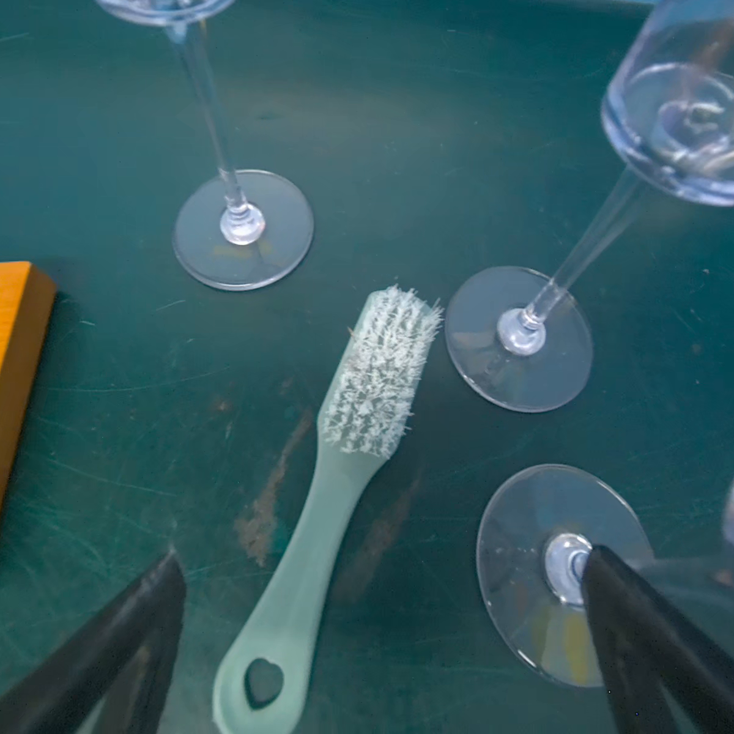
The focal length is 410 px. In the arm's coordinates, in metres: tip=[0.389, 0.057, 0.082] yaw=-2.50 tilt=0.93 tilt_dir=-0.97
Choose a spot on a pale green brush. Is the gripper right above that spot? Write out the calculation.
Pale green brush: pixel (375, 381)
Spot straight below the gripper: (360, 561)
Gap right in the picture ≈ 0.005 m
Gap up in the picture ≈ 0.064 m
Picture right, in the arm's axes = (cos(yaw), sin(yaw)) = (cos(-2.50), sin(-2.50)) = (-0.801, -0.598)
Picture up, in the arm's axes = (-sin(yaw), cos(yaw)) = (0.598, -0.801)
Move = gap right × picture right + gap up × picture up = 0.005 × (-0.801, -0.598) + 0.064 × (0.598, -0.801) = (0.034, -0.054) m
Target = tip + move = (0.389, 0.057) + (0.034, -0.054) = (0.423, 0.003) m
Length of the move = √(0.034² + (-0.054)²) = 0.064 m
Lined up (within 0.02 m)? 0.064 ≥ 0.02, so no
